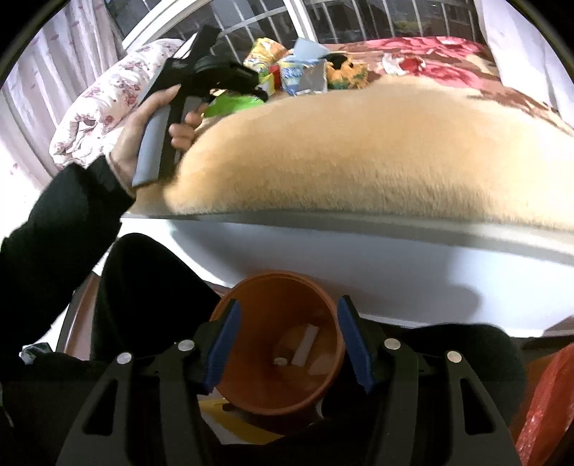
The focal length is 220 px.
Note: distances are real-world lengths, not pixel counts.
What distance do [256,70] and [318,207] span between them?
329mm

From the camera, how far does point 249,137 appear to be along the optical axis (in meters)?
0.159

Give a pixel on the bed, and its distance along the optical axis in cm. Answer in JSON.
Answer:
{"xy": [359, 151], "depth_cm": 12.0}

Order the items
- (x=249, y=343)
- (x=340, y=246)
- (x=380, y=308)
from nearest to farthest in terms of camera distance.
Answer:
(x=340, y=246)
(x=380, y=308)
(x=249, y=343)

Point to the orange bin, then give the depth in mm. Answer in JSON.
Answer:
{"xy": [280, 344], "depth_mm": 496}

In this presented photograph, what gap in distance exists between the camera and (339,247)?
255mm

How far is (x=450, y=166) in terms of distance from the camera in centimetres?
9.6

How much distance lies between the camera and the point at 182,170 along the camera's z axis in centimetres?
19.1

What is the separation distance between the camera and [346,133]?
12.5 centimetres

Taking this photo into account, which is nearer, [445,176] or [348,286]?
[445,176]

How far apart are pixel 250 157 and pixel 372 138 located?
0.088 metres

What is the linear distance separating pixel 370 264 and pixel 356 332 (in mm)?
192

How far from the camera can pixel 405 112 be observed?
12.0cm

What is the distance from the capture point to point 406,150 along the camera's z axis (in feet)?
0.353

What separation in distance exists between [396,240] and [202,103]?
257 mm

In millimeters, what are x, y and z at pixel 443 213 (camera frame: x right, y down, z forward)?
(98, -23, 115)

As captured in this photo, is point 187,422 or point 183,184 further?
point 183,184

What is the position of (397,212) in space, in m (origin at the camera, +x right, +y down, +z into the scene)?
(0.072, -0.024, 0.133)

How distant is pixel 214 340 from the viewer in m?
0.085
